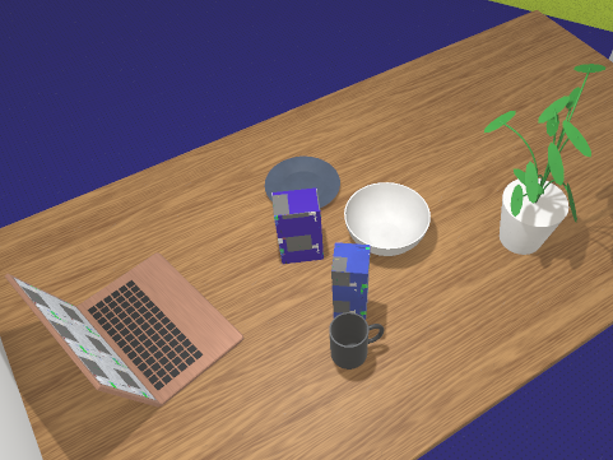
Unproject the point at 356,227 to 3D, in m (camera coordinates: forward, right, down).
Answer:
(1.322, 0.121, -0.005)

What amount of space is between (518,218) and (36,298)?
977 millimetres

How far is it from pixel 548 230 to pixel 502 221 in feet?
0.350

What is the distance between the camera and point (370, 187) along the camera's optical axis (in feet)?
4.354

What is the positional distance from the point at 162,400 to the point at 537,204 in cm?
89.2

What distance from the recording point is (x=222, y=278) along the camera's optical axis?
4.207ft

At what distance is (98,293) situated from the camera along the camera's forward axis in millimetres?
1264

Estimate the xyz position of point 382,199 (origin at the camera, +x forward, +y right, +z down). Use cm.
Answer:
(135.0, 18.9, -7.4)

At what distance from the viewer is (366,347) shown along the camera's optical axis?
1084 mm

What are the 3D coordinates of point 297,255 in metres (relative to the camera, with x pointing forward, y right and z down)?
(1.274, -0.018, 0.060)

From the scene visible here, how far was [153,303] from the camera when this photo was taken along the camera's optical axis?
123.6cm

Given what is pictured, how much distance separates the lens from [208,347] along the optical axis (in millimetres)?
1161

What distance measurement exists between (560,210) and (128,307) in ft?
3.179

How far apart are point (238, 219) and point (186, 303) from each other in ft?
0.860

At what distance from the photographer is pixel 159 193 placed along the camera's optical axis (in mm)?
1459

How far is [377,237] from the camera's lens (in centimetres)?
132.3

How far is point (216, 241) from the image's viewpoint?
1.351m
